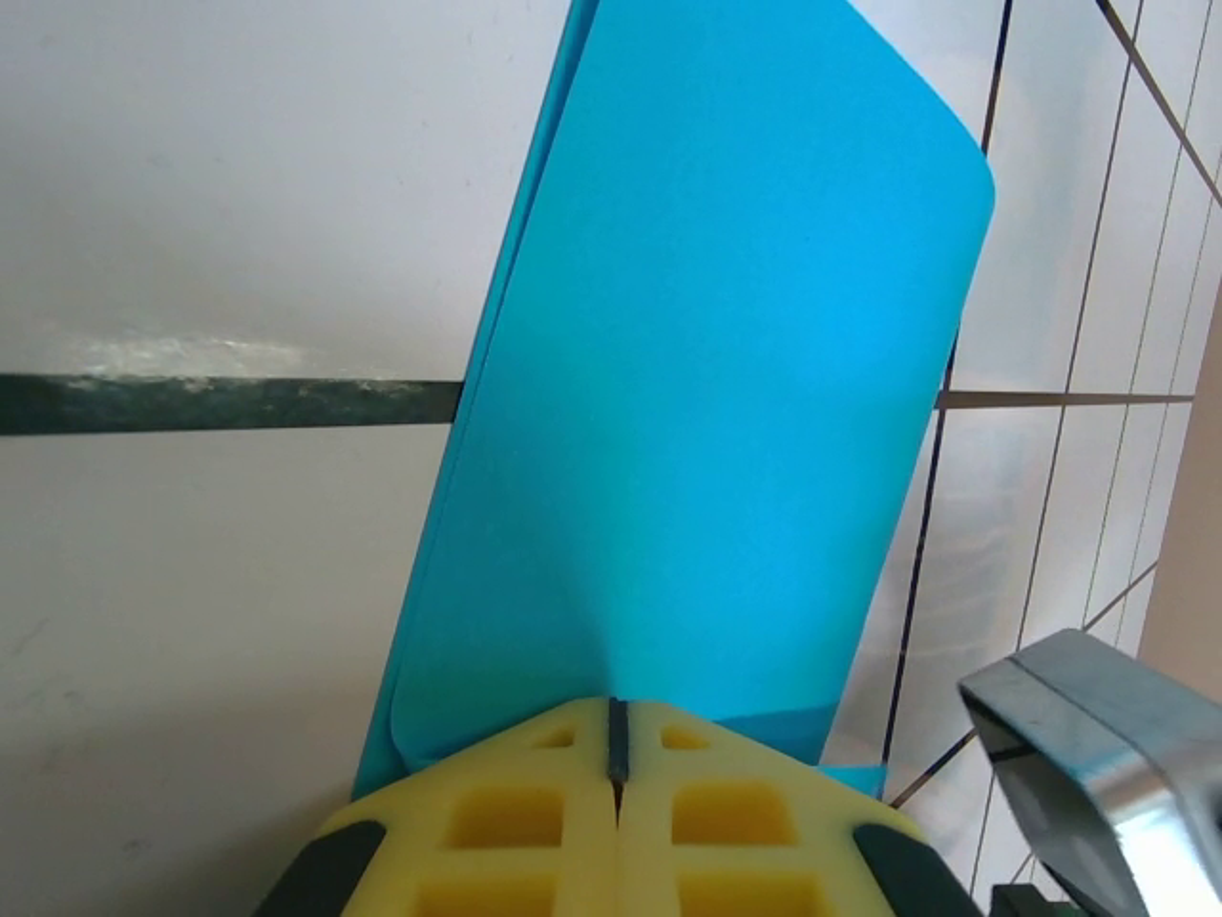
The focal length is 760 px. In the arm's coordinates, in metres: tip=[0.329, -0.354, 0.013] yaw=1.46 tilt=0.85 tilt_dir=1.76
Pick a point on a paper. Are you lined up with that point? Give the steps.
Paper: pixel (707, 383)
Spot straight below the gripper: (598, 727)
Error right in the picture ≈ 0.018 m
Error up in the picture ≈ 0.042 m
Picture right, in the arm's axes = (cos(yaw), sin(yaw)) = (cos(1.46), sin(1.46)) = (0.111, 0.994)
Picture up, in the arm's axes = (-sin(yaw), cos(yaw)) = (-0.994, 0.111)
Move = error right × picture right + error up × picture up = 0.018 × (0.111, 0.994) + 0.042 × (-0.994, 0.111) = (-0.040, 0.023) m
New position = tip + move = (0.329, -0.354) + (-0.040, 0.023) = (0.289, -0.331) m
Distance to move = √((-0.040)² + 0.023²) = 0.046 m
Lined up (within 0.02 m)? 0.046 ≥ 0.02, so no
